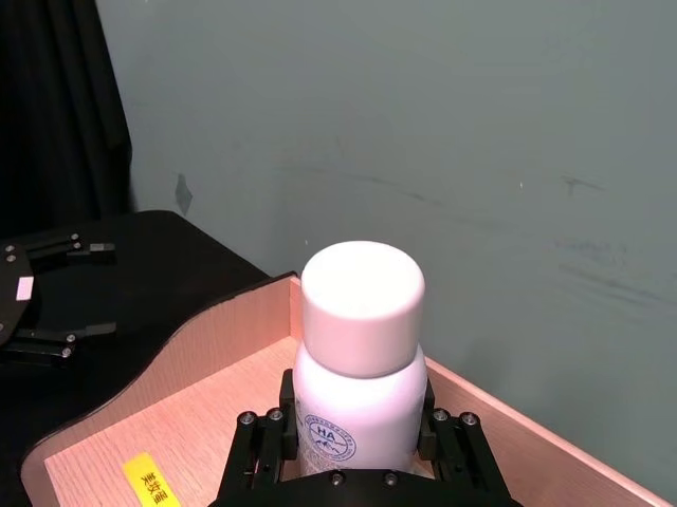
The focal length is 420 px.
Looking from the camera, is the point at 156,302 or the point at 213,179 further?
the point at 213,179

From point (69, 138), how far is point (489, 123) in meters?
0.808

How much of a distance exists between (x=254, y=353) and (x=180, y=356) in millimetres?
60

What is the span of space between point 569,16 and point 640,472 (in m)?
0.309

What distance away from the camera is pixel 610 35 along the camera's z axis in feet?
0.771

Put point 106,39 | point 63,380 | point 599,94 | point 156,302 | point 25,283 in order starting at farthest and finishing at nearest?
point 106,39, point 156,302, point 63,380, point 25,283, point 599,94

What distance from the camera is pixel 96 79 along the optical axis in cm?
78.8

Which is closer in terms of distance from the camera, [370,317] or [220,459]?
[370,317]

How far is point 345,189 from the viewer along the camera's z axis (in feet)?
1.415

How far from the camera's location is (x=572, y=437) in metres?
0.321

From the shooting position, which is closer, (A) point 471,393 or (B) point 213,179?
(A) point 471,393

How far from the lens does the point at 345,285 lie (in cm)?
11.3

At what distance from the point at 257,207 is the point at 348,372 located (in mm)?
473

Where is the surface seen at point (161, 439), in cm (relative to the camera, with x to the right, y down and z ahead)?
(-10.2, 10.9, 24.1)

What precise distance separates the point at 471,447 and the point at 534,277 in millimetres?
214

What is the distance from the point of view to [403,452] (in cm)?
13.3

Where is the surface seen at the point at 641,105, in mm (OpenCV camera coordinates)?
(174, -85, 234)

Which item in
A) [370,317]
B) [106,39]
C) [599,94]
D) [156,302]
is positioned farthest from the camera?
[106,39]

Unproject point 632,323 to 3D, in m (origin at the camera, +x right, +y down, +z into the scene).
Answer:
(0.194, 0.046, 0.270)

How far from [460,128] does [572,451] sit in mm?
229

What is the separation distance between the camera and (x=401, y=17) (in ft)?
1.075

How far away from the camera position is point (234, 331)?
0.956ft

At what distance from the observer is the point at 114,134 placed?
0.826 metres
